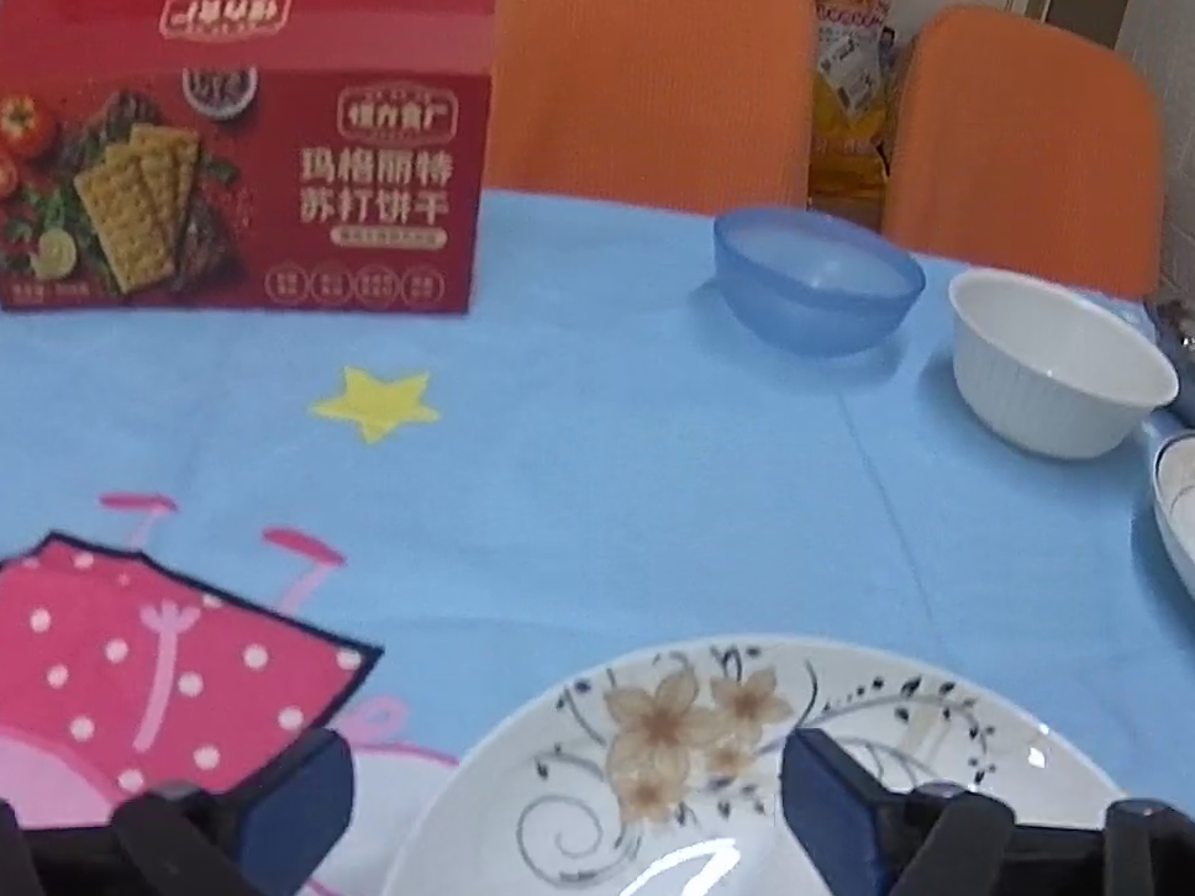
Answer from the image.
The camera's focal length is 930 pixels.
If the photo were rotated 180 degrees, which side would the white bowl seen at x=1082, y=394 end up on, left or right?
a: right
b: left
b
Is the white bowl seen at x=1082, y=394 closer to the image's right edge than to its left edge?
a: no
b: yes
b
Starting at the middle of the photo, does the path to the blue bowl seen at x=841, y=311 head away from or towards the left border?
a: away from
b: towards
a
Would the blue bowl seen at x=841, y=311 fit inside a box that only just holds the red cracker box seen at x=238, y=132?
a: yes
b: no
a
